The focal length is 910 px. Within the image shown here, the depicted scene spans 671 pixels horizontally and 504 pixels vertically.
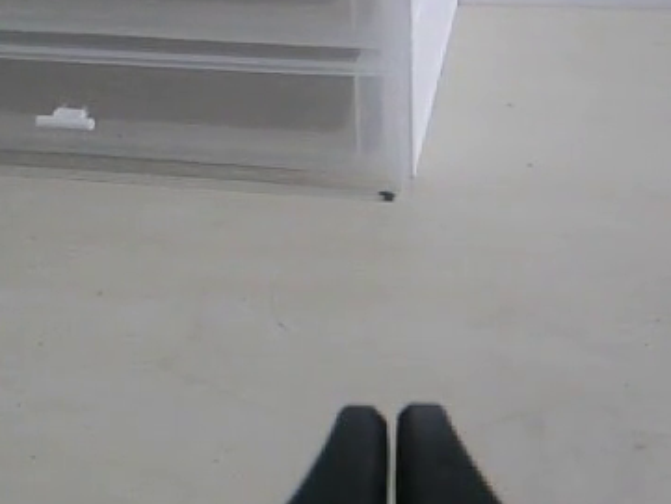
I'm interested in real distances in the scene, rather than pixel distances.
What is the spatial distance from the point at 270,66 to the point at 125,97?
0.288ft

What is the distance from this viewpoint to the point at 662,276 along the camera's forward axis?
0.40 m

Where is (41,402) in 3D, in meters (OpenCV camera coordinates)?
(-0.114, 0.058, 0.371)

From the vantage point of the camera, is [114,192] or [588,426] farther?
[114,192]

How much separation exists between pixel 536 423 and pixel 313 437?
0.273ft

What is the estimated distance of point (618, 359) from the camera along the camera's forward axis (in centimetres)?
36.2

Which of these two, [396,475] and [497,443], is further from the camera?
[497,443]

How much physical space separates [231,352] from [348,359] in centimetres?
4.9

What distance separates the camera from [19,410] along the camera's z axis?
36.9 centimetres

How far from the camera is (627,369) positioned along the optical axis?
0.36 metres

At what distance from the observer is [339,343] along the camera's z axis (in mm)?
384

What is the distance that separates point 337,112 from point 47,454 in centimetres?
21.4

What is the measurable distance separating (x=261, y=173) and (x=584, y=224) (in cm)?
17.2

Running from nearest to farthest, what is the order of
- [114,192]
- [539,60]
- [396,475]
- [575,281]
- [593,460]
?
[396,475] < [593,460] < [575,281] < [114,192] < [539,60]

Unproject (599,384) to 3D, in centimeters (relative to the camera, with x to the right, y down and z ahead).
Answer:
(10.3, 5.2, 35.3)

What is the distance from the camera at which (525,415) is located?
0.34 m

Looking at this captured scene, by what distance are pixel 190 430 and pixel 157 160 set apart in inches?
7.86

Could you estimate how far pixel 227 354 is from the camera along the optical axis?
384 millimetres

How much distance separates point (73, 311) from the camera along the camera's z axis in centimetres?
41.4

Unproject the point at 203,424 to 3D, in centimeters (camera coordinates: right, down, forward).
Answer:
(-4.9, 6.5, 35.4)

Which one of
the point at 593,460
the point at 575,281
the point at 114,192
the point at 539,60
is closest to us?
the point at 593,460

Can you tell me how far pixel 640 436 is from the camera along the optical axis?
331 millimetres

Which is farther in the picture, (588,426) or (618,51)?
(618,51)
